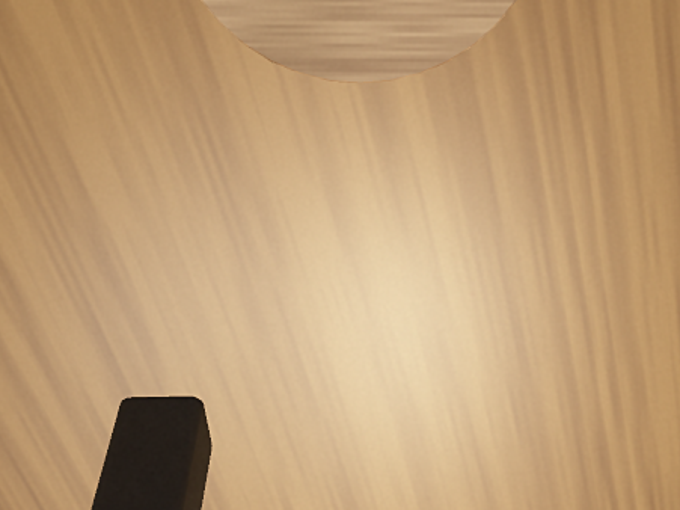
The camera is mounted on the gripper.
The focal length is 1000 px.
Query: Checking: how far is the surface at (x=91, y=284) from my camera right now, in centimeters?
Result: It's 19.6 cm away.
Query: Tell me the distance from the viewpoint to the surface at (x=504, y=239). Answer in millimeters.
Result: Around 188 mm.
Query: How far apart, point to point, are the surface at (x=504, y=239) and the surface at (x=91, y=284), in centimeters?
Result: ~8.0 cm
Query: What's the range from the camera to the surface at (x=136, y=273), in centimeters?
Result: About 19.4 cm.
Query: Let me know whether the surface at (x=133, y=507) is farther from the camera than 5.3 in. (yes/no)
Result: No.
